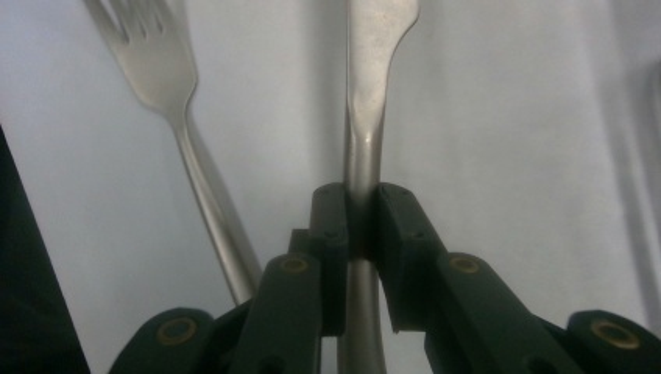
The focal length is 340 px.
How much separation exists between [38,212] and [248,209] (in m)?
0.075

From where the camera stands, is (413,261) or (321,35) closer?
(413,261)

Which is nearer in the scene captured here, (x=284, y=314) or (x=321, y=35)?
(x=284, y=314)

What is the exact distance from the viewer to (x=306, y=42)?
0.414 feet

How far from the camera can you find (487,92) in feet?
0.438

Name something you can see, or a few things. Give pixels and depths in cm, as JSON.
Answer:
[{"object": "handle", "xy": [359, 226], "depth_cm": 9.1}]

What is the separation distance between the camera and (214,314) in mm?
128

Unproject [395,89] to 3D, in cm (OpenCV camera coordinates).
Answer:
(2.5, -3.8, 13.0)

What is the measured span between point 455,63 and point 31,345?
0.193m

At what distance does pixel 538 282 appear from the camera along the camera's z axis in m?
0.139

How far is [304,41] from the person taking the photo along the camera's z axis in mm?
126

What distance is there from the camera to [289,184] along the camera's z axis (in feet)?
0.421

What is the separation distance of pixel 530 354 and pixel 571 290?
121 mm

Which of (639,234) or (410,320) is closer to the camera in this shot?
(410,320)

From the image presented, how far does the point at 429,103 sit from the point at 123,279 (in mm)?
133

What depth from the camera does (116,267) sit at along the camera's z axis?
0.124 metres

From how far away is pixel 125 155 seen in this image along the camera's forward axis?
12.3cm

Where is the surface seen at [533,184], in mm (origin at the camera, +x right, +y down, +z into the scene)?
(83, -1, 137)
